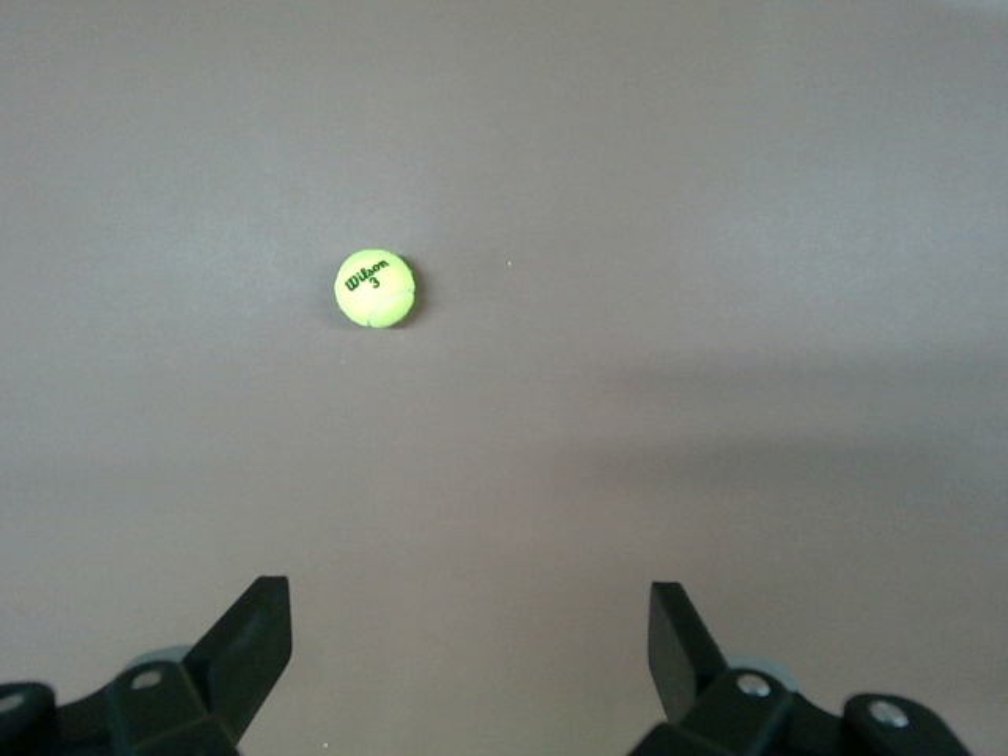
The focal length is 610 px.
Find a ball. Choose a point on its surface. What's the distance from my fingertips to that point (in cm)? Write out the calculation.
Where the fingertips would meet: at (470, 615), depth ≈ 16.4 cm
Ball: at (372, 287), depth ≈ 51.2 cm
Forward = object depth − fingertip depth = 51.2 − 16.4 = 34.8 cm
Right of the fingertips ≈ -10.4 cm
Down from the fingertips ≈ -14.4 cm
Straight-line distance = √(forward² + right² + down²) = √(34.8² + (-10.4)² + (-14.4)²) = 39.1 cm
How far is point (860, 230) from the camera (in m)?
0.57
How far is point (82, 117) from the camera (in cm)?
55.2
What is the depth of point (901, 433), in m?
0.60
